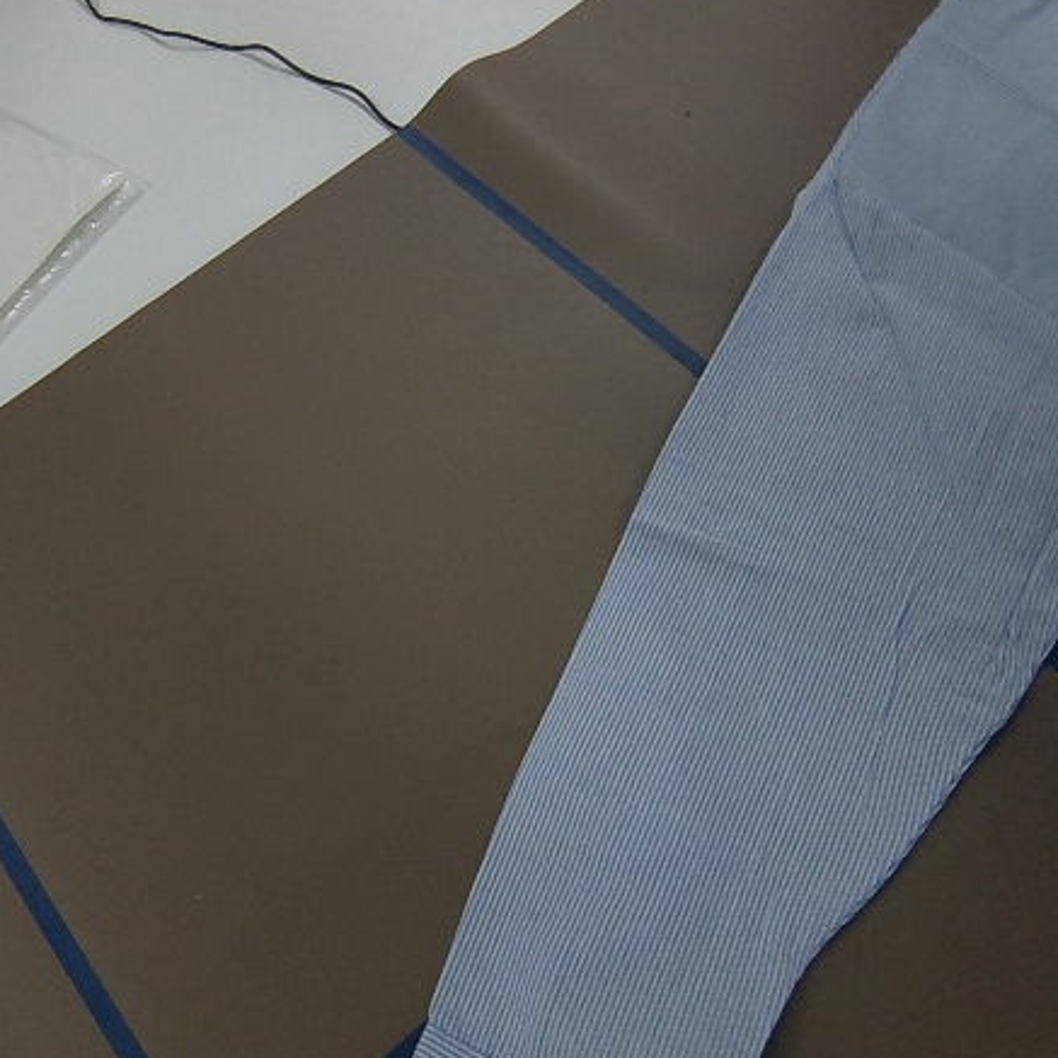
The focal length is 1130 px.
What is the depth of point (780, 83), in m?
0.640
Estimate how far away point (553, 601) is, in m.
0.519
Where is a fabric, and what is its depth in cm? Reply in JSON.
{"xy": [938, 410], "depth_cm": 53.2}
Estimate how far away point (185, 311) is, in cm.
62.9
